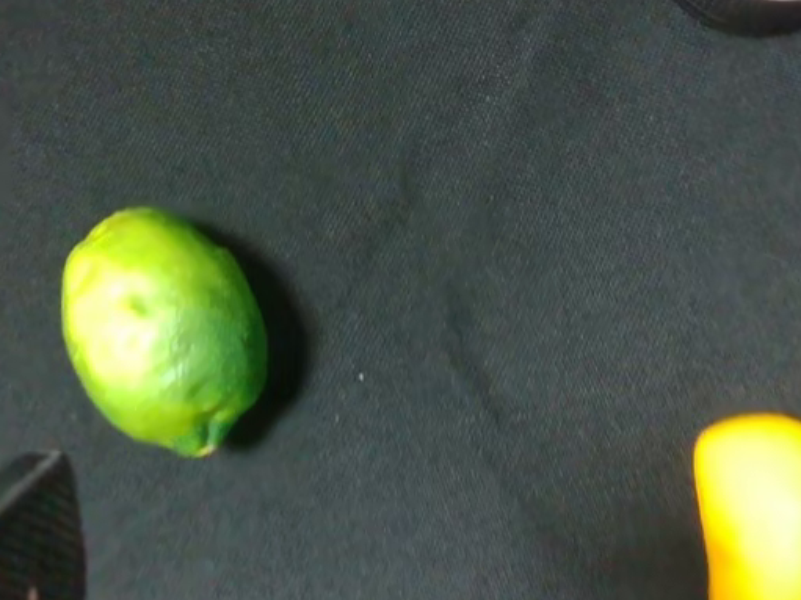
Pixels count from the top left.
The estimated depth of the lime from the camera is 30 cm.
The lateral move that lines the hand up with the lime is 8 cm to the left.
